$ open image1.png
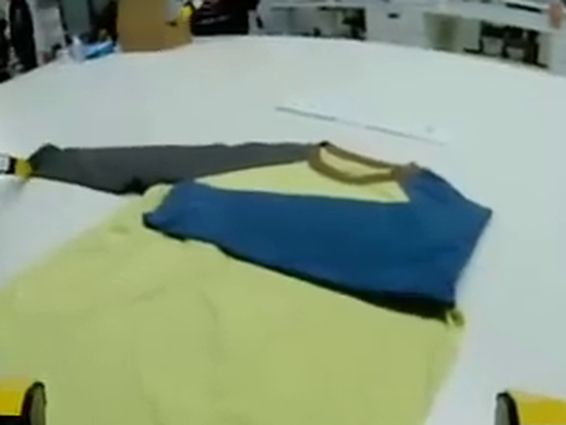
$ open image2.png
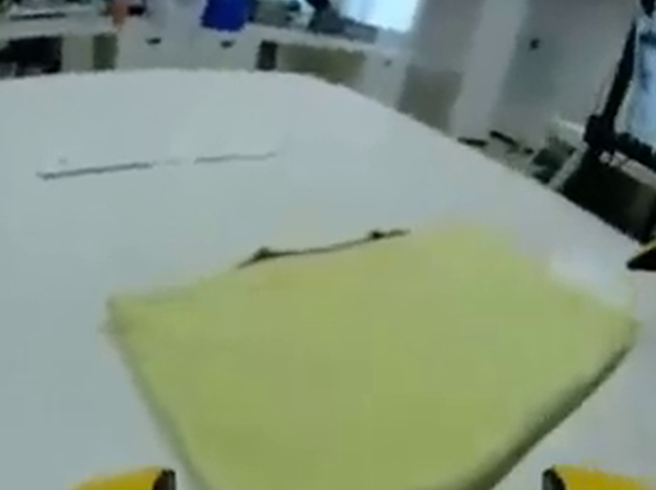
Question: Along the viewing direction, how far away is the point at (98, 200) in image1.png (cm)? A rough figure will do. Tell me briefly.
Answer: Close to 44 centimeters.

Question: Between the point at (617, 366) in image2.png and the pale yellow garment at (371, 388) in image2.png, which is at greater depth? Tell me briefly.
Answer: Looks like the point at (617, 366) in image2.png.

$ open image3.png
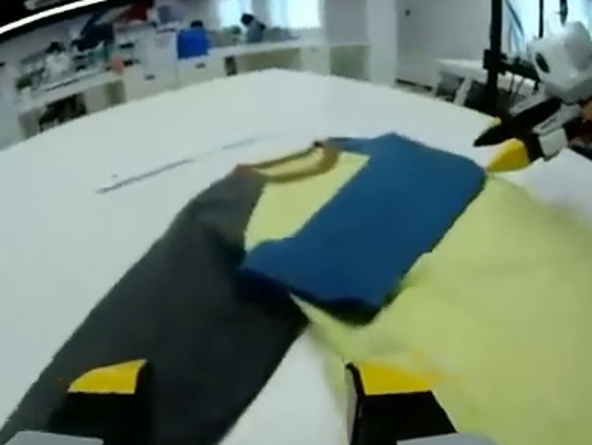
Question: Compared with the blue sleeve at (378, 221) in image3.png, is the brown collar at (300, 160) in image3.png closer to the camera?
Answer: Nope

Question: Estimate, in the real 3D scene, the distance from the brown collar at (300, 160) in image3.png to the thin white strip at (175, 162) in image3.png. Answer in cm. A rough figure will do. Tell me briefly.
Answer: About 17 centimeters.

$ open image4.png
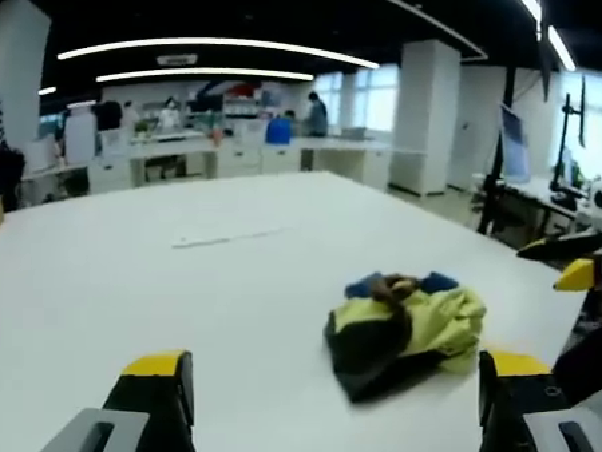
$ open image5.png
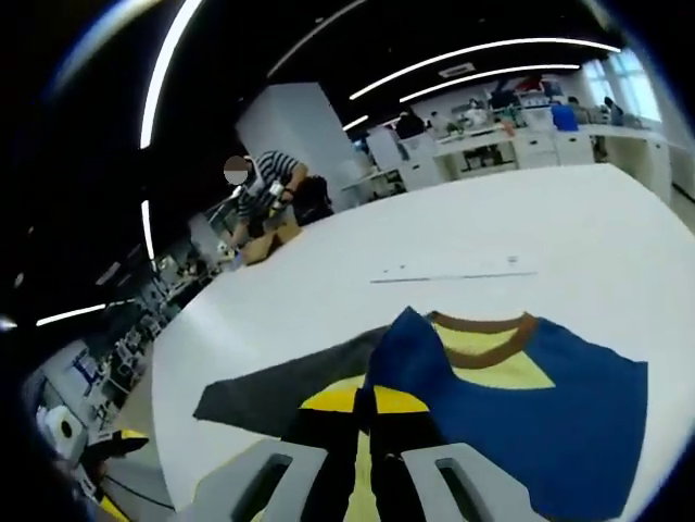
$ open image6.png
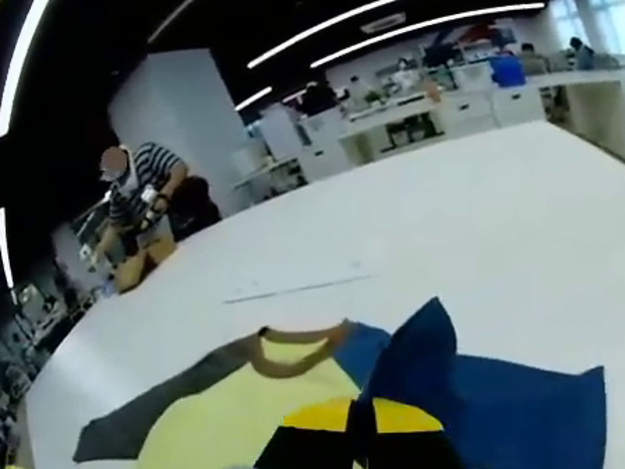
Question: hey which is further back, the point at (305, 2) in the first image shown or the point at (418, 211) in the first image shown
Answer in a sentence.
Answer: The point at (305, 2) in the first image shown is more distant.

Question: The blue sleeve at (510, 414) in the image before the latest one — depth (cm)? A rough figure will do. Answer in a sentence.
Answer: The blue sleeve at (510, 414) in the image before the latest one sits about 13 centimeters away.

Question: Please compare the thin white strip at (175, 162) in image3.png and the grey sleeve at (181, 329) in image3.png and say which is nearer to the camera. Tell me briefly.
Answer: I'd say the grey sleeve.

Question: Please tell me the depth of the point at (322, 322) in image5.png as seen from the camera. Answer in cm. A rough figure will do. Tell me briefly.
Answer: I'd estimate 39 centimeters.

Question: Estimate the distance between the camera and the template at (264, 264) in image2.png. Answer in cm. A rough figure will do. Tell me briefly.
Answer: Roughly 35 centimeters from the viewpoint.

